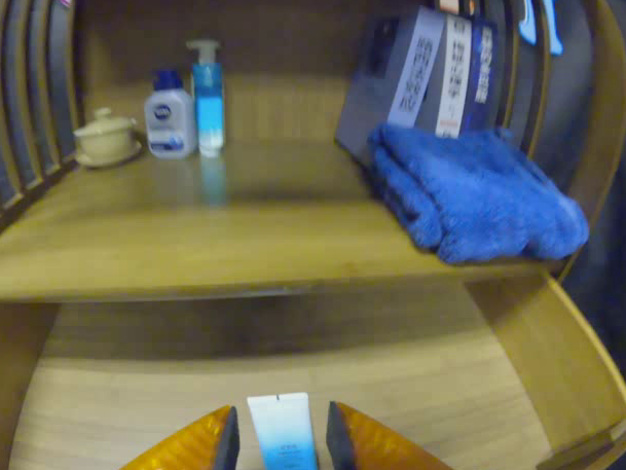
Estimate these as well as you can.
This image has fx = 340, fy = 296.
Q1. Camera distance of the point at 367,206? In mm, please. A rough figure will do.
A1. I'd say 312mm.

Q2. How far into the scene is the point at 292,363, counting from the camera? In mm, please. A rough figure will do.
A2. I'd estimate 267mm.

Q3. What distance is the point at 144,261 from the camera at? In mm, please. A rough figure will do.
A3. Roughly 204mm from the viewpoint.

Q4. Please estimate how far the point at 402,259 lies from the point at 109,362. In mm, please. A rough figure will do.
A4. I'd say 265mm.

Q5. Say the depth of the point at 440,335. In mm, please. A rough figure will do.
A5. 312mm, roughly.

Q6. The point at 189,266 or the point at 402,259, farther from camera?
A6. It's the point at 402,259.

Q7. How far is the point at 109,362 from where the picture was taken? In mm, please. A rough figure will do.
A7. Roughly 237mm from the viewpoint.

